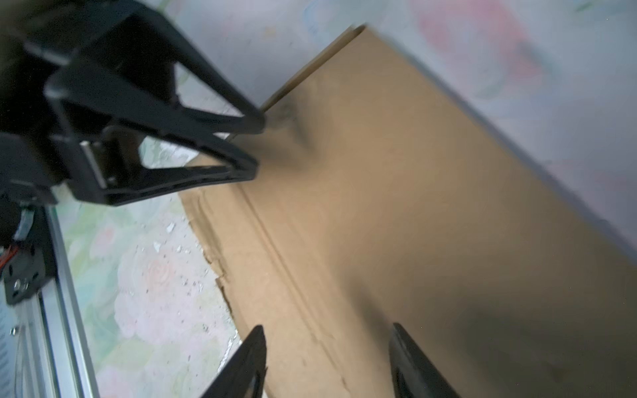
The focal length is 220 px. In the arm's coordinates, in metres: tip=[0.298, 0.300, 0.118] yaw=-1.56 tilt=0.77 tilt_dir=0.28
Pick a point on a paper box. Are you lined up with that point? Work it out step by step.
Paper box: at (413, 206)
Where the gripper would land if it went straight down: (342, 315)
Offset right in the picture ≈ 0.049 m
Offset up in the picture ≈ 0.063 m
Picture right, in the arm's axes = (cos(yaw), sin(yaw)) = (cos(-1.56), sin(-1.56)) = (0.011, -1.000)
Picture up, in the arm's axes = (-sin(yaw), cos(yaw)) = (1.000, 0.011)
Move = offset right * picture right + offset up * picture up = 0.049 * (0.011, -1.000) + 0.063 * (1.000, 0.011) = (0.064, -0.048) m
Goal = tip + move = (0.298, 0.300) + (0.064, -0.048) = (0.362, 0.252) m
Length of the move = sqrt(0.064^2 + (-0.048)^2) = 0.080 m
Lined up (within 0.02 m)? 0.080 >= 0.02, so no
